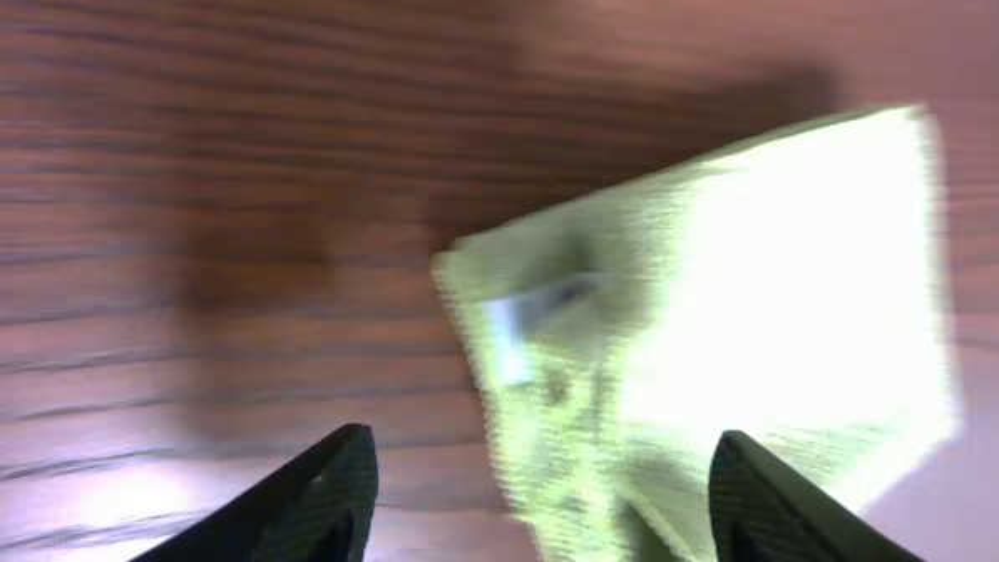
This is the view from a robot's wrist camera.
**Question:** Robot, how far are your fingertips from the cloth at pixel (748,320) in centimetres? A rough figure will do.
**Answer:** 9

